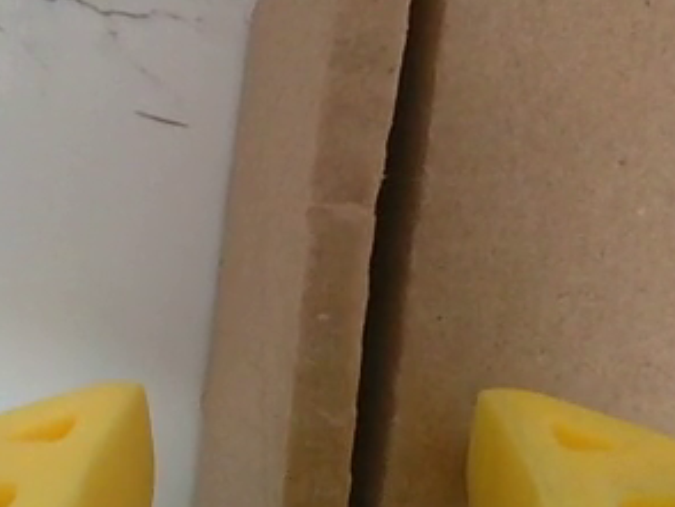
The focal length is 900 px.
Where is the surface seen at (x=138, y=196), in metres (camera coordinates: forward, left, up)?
(0.131, 0.029, 0.009)

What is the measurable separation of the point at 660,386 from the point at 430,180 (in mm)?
40

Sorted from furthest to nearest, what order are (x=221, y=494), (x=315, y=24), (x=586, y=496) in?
(x=221, y=494), (x=315, y=24), (x=586, y=496)

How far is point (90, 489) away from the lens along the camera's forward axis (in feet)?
0.24

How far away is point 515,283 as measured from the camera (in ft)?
0.32

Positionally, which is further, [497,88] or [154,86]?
[154,86]

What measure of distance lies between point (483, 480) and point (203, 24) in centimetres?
7.7

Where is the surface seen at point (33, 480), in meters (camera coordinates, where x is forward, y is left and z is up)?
(0.072, 0.024, -0.018)

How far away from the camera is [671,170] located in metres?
0.10

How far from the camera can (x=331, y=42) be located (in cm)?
8.7

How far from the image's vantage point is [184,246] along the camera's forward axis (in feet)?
0.44

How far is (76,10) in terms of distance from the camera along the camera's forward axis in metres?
0.13

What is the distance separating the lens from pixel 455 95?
0.09m

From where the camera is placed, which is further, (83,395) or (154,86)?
(154,86)

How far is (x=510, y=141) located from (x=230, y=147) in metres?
0.05

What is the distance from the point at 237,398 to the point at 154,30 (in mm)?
56

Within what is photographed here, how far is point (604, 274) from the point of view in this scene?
0.337ft

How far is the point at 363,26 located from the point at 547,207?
2.9cm

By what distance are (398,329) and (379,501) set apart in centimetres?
1.7

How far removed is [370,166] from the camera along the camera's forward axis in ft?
0.29

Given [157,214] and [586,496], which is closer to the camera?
[586,496]

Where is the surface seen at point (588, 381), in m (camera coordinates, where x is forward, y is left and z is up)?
(0.104, -0.028, -0.014)

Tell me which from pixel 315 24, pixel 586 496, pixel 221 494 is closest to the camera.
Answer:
pixel 586 496
